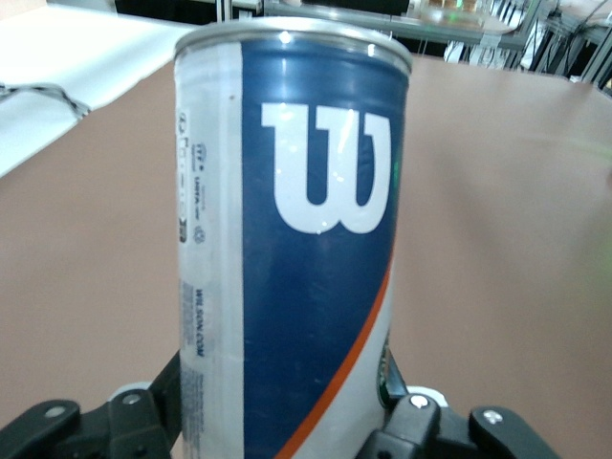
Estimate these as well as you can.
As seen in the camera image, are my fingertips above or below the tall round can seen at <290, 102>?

Below

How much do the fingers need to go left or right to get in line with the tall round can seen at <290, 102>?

Right by 6 millimeters

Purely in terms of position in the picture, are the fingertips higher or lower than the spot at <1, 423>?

Higher

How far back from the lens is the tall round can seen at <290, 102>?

Roughly 86 millimeters

